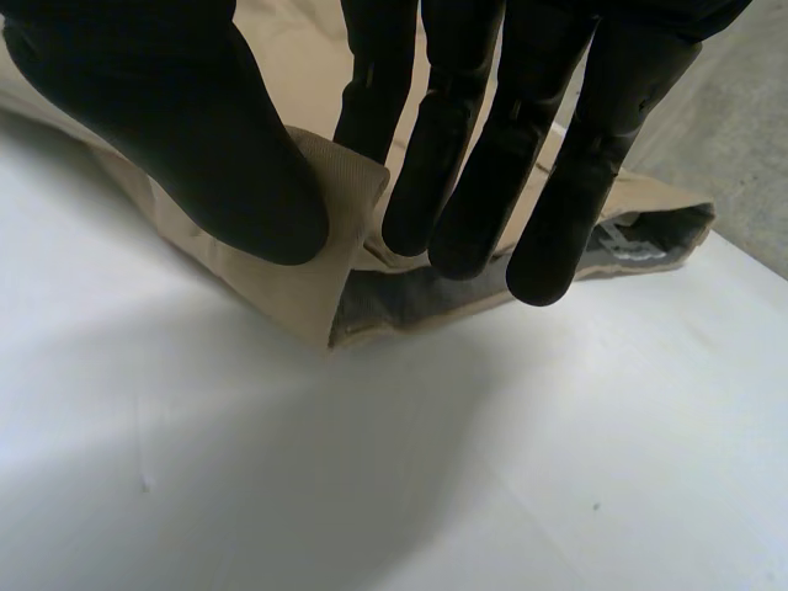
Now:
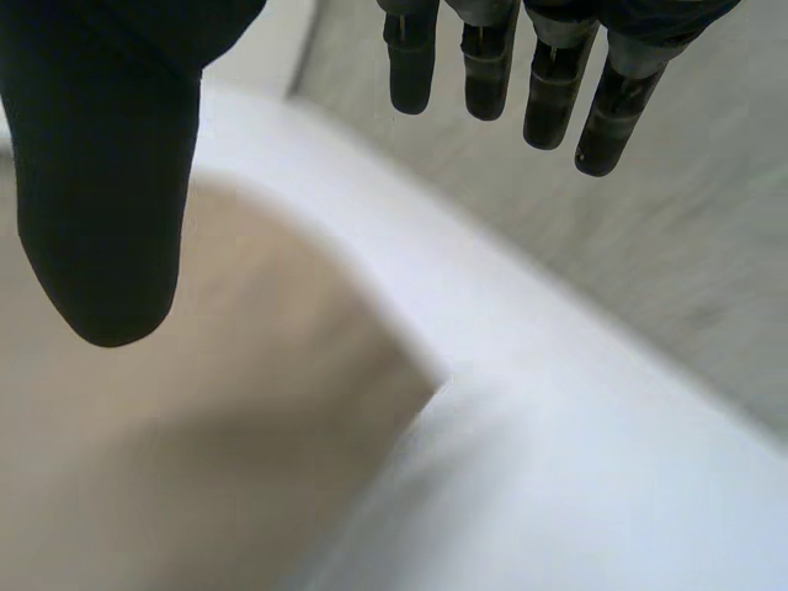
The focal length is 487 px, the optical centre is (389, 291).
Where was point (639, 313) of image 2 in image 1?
[749, 234]
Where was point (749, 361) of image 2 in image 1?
out of view
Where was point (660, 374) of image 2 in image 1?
[777, 297]
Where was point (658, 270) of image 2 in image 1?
[780, 183]
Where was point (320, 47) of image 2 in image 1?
out of view
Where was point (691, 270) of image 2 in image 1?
out of view
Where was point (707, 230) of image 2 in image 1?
out of view
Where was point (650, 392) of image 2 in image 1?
[768, 312]
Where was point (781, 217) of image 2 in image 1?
out of view
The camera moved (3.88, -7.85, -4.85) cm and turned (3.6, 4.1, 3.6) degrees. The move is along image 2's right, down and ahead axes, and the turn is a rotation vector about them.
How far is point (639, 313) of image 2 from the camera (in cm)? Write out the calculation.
In image 1: (749, 234)
Lens distortion: small
Corrected for the turn = (749, 234) rotated by (-3.6, -4.1, -3.6) degrees = (693, 247)
Disparity in y = 247 - 313 = -66 px
Pixels from centre = 247 - 291 = -44 px
Depth = (focal length * move down - pixels from centre * move ahead) / disparity = (487 * (-7.85) - (-44) * (-4.85)) / (-66) = (-3822.95 - 213.4) / (-66) = -4036.35 / (-66) = 61.2 cm
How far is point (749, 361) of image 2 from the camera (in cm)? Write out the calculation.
In image 1: out of view, so can't triangulate
Estimated depth: about 53.6 cm
